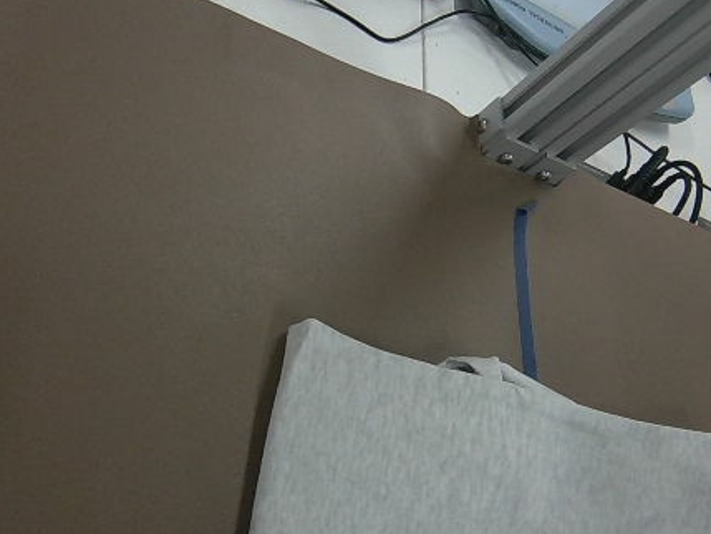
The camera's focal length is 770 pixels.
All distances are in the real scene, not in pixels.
the spot at pixel (367, 269) distance from the spot at pixel (9, 279): 172 millimeters.
camera range to the spot at pixel (9, 279): 301 millimeters.
the spot at pixel (367, 269) or the spot at pixel (24, 529) nearer camera: The spot at pixel (24, 529).
